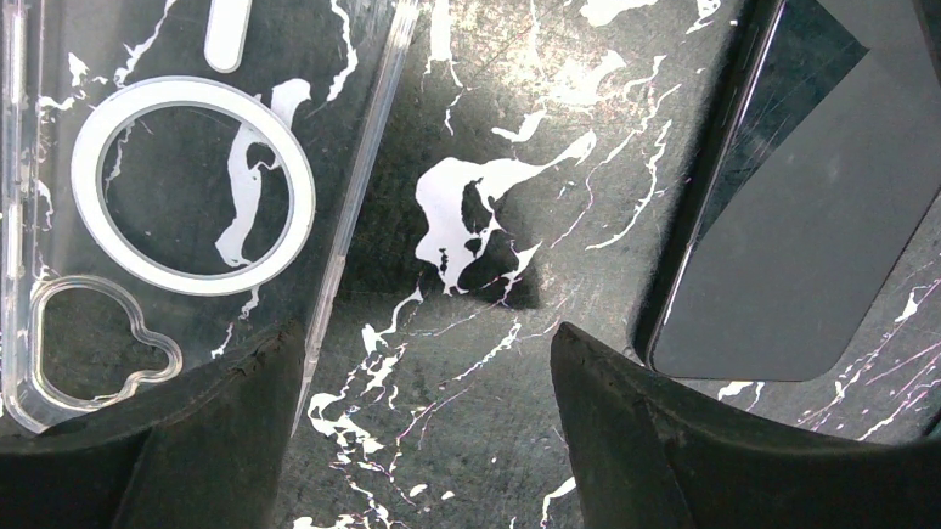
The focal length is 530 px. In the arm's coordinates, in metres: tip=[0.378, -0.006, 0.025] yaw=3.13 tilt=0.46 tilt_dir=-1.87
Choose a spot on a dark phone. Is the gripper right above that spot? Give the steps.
Dark phone: at (828, 155)
Where the gripper would land: (423, 319)
Gap right in the image ≈ 0.107 m
Gap up in the image ≈ 0.048 m
Image right, in the arm's axes = (cos(yaw), sin(yaw)) = (cos(3.13), sin(3.13)) = (-1.000, 0.012)
Image up, in the arm's axes = (-sin(yaw), cos(yaw)) = (-0.012, -1.000)
Move = gap right × image right + gap up × image up = 0.107 × (-1.000, 0.012) + 0.048 × (-0.012, -1.000) = (-0.108, -0.047) m
Target = tip + move = (0.378, -0.006) + (-0.108, -0.047) = (0.270, -0.053) m
Length of the move = √((-0.108)² + (-0.047)²) = 0.118 m
Lined up (within 0.02 m)? 0.118 ≥ 0.02, so no
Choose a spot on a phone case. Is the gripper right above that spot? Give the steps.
Phone case: at (202, 82)
Where the gripper would land: (423, 319)
Gap right in the image ≈ -0.051 m
Gap up in the image ≈ 0.066 m
Image right, in the arm's axes = (cos(yaw), sin(yaw)) = (cos(3.13), sin(3.13)) = (-1.000, 0.012)
Image up, in the arm's axes = (-sin(yaw), cos(yaw)) = (-0.012, -1.000)
Move = gap right × image right + gap up × image up = -0.051 × (-1.000, 0.012) + 0.066 × (-0.012, -1.000) = (0.050, -0.067) m
Target = tip + move = (0.378, -0.006) + (0.050, -0.067) = (0.428, -0.073) m
Length of the move = √(0.050² + (-0.067)²) = 0.084 m
Lined up (within 0.02 m)? 0.084 ≥ 0.02, so no
